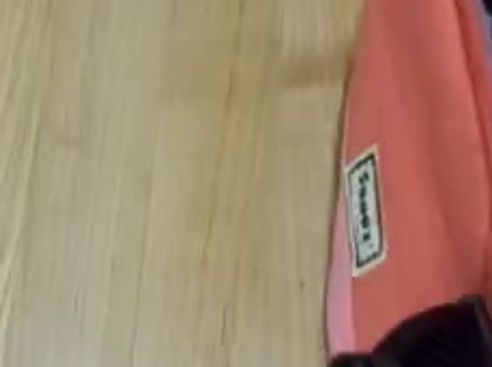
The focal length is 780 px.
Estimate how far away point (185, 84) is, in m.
0.304
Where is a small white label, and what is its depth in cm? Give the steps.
Location: (364, 211)
Edges: (360, 156), (368, 269)
Span in the image = √((368 − 360)² + (269 − 156)²) = 113 px
Real span ≈ 3.2 cm
Distance = focal length × real span / span in the image = 780 × 3.2 / 113 = 22.1 cm
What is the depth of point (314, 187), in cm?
29.1
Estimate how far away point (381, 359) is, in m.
0.163
